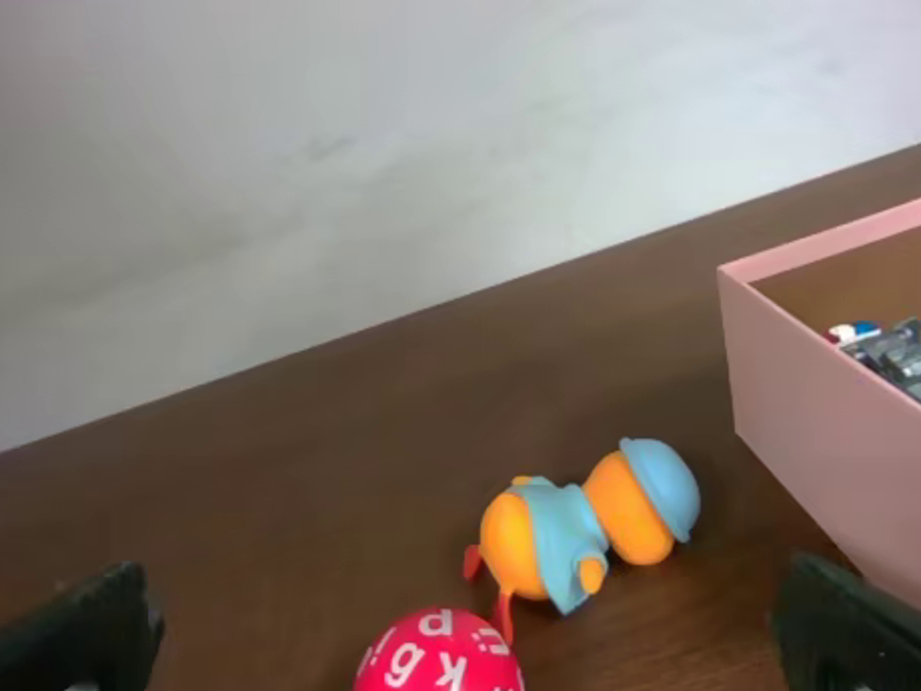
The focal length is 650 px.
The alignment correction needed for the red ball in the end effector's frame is 0.010 meters left and 0.113 meters down.
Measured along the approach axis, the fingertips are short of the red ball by 0.075 meters.
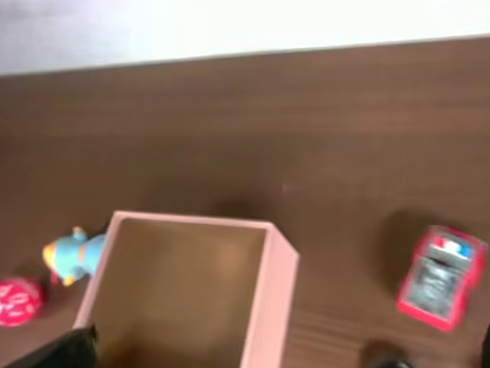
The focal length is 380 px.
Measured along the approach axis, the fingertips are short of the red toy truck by 0.200 meters.
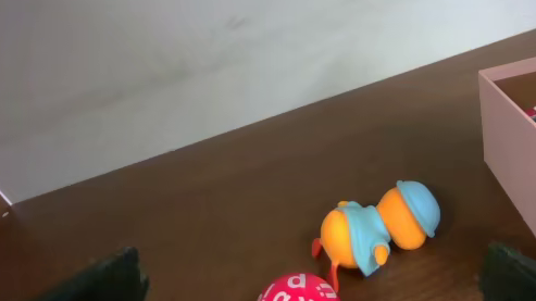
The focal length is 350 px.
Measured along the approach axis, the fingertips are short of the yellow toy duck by 0.154 meters.
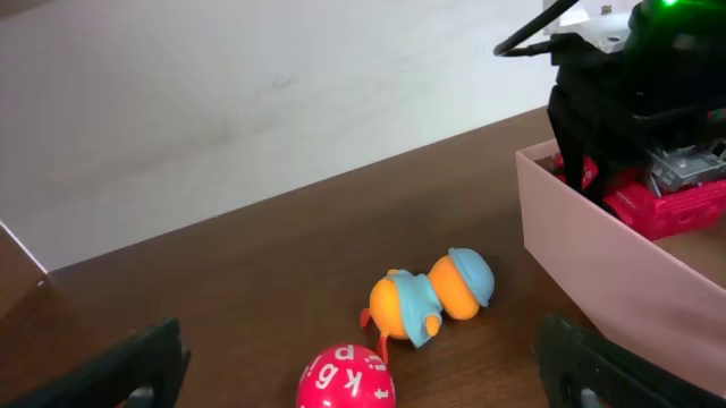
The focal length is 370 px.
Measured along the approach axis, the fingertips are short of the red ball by 0.075 meters.
